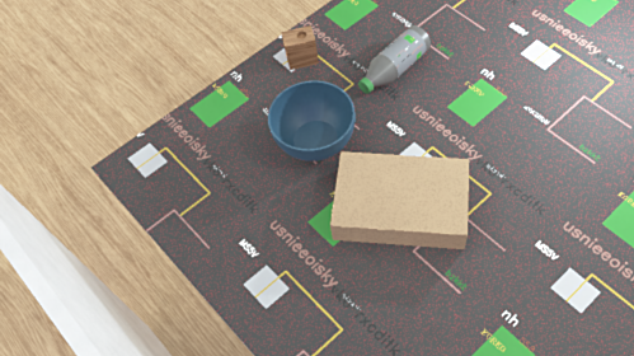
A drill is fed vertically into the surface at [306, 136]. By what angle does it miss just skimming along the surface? 90°
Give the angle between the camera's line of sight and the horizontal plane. 57°
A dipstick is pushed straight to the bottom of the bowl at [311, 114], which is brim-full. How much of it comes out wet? 8 centimetres
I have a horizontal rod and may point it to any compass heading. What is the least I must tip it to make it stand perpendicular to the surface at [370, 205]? 90°
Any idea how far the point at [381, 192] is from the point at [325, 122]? 23 centimetres
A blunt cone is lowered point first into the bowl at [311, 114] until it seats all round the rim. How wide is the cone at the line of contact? 16 centimetres
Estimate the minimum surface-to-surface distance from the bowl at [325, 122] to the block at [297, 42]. 11 centimetres
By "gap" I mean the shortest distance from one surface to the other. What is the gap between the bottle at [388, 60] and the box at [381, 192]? 17 centimetres
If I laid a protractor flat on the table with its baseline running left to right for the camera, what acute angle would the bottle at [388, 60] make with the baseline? 46°
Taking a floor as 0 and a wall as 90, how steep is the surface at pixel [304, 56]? 90°
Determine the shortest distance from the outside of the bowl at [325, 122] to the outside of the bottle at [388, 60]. 6 centimetres
